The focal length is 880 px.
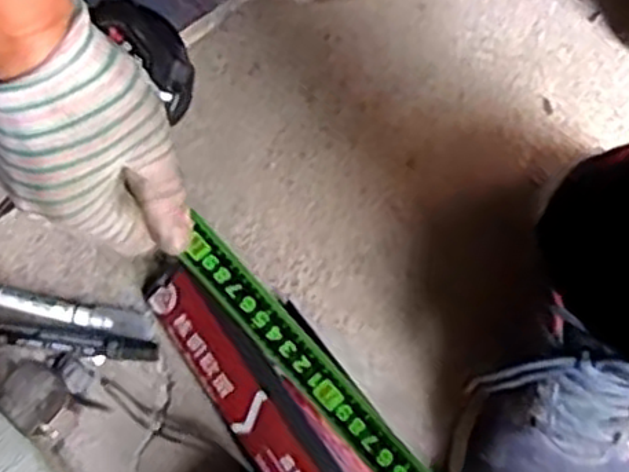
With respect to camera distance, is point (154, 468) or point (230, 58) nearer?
point (154, 468)

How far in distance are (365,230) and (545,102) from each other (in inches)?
6.39

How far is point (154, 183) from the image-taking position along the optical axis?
0.422 m

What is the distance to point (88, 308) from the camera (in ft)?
1.868

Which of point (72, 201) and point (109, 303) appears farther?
point (109, 303)

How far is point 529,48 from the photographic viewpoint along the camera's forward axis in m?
0.669

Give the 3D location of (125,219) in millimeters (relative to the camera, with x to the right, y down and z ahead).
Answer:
(-90, -8, 415)

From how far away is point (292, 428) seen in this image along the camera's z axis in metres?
0.538

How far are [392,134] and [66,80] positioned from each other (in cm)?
30.8

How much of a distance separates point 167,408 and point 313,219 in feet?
0.532

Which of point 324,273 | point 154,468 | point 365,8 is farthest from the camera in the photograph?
point 365,8

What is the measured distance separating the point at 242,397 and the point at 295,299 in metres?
0.080

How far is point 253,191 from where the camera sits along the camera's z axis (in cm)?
61.5

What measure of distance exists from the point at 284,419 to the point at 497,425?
0.125 meters

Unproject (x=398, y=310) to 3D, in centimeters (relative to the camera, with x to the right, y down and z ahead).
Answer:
(5.5, 5.0, 59.8)

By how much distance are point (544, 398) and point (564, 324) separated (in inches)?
1.74

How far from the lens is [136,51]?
432 mm

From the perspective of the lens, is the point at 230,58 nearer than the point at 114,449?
No

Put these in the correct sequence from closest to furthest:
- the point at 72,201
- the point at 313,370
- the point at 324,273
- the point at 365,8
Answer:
1. the point at 72,201
2. the point at 313,370
3. the point at 324,273
4. the point at 365,8

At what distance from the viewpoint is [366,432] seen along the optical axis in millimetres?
432

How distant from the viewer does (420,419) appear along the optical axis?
57.6 centimetres

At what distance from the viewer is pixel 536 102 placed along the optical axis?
65.9 cm

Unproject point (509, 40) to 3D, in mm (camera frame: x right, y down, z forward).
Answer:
(139, -140, 670)
